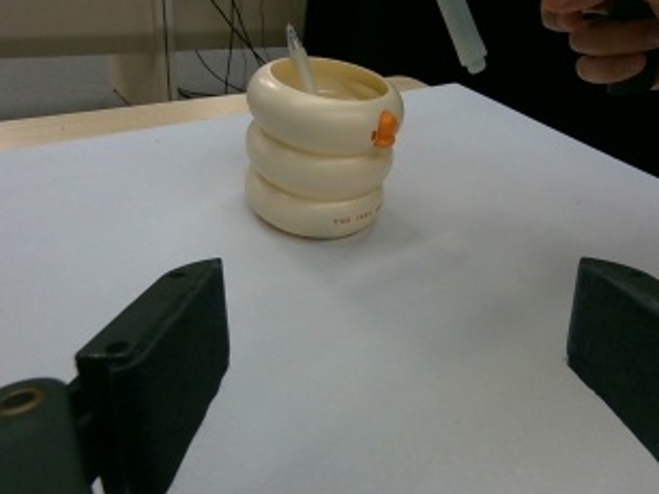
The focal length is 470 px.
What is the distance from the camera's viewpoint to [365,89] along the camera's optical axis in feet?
1.089

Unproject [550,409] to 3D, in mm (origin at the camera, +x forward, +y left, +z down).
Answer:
(238, -118, 86)

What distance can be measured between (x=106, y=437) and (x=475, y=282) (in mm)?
282

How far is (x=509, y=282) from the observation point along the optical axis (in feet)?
1.051

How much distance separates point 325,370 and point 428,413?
0.056m

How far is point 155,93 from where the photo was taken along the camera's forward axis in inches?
70.63

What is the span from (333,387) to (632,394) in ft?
0.554

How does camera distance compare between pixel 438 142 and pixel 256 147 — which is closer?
pixel 256 147

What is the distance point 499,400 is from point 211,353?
19.8cm

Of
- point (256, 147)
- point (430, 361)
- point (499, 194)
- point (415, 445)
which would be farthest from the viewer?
point (499, 194)

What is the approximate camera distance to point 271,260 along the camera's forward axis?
0.305m

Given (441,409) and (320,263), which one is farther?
(320,263)

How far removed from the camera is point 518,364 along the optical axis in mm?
261

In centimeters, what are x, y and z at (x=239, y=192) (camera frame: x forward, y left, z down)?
(36.5, 6.8, -4.2)

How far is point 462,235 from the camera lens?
0.361 meters

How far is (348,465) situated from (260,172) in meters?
0.188

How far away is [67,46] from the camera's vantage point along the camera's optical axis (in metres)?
1.483

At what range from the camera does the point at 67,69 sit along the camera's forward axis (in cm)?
226.7

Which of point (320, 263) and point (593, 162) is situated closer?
point (320, 263)

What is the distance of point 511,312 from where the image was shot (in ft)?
0.968

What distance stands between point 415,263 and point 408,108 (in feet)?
1.000

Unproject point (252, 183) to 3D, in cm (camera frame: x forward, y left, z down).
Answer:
(32.6, 5.2, -4.4)

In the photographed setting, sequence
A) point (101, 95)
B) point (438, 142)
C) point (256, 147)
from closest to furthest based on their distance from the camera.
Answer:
1. point (256, 147)
2. point (438, 142)
3. point (101, 95)
